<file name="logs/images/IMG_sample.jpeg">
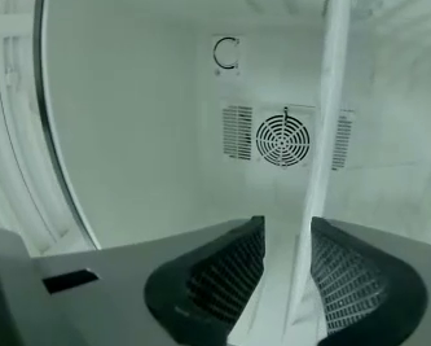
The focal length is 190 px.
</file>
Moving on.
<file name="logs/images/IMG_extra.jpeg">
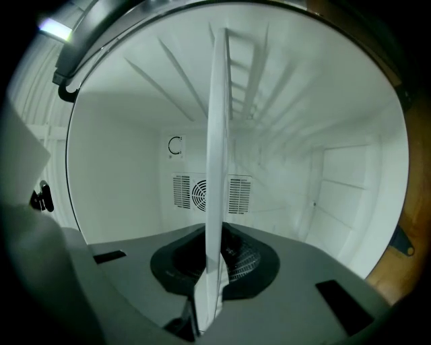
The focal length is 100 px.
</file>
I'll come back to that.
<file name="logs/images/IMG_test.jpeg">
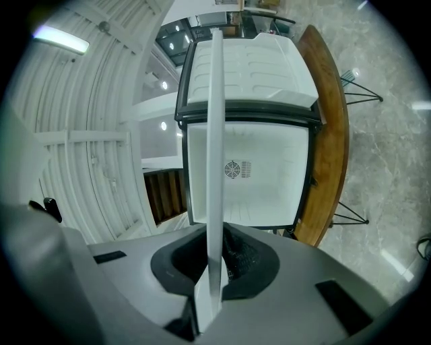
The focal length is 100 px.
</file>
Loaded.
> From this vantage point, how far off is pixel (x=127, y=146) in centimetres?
132.6 cm
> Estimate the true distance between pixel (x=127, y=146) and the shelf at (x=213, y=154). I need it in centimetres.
198.3 cm
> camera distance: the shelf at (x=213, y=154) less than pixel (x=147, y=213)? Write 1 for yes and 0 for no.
1
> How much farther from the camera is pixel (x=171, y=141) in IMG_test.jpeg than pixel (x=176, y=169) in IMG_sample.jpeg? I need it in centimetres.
242.2 cm
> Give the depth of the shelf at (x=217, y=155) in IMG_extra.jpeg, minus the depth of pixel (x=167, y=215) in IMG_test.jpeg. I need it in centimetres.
-231.4 cm
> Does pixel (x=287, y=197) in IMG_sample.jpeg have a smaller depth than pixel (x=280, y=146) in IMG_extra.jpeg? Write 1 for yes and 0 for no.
0
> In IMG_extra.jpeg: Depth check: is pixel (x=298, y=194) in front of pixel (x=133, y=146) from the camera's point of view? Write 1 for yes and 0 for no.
0
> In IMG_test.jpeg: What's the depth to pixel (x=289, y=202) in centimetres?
37.4 cm
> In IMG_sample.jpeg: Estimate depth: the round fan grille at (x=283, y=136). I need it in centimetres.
26.2 cm
